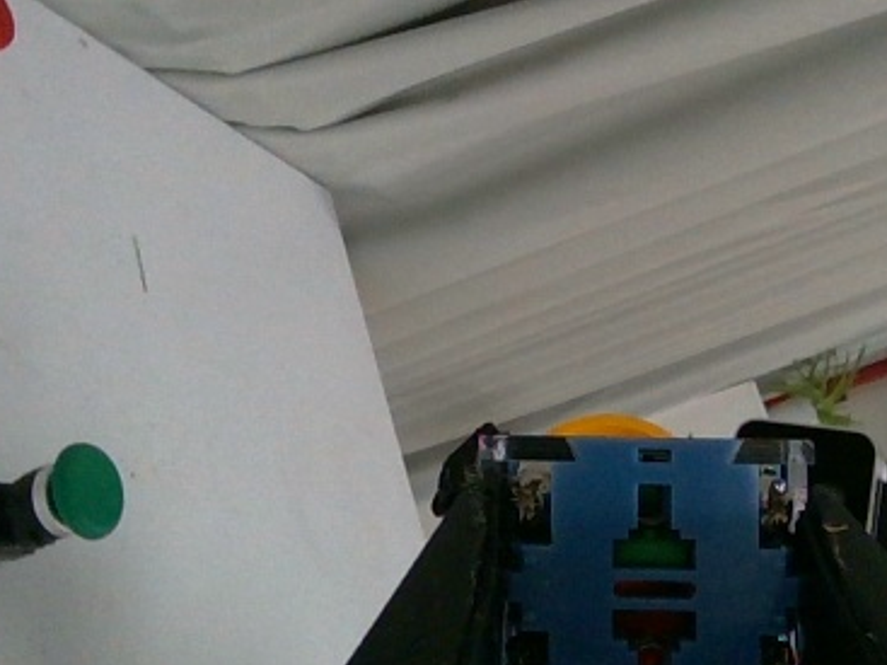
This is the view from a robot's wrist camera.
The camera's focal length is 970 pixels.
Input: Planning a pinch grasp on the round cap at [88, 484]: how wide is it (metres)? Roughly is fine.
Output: 0.03 metres
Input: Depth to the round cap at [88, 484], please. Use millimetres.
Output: 375 millimetres
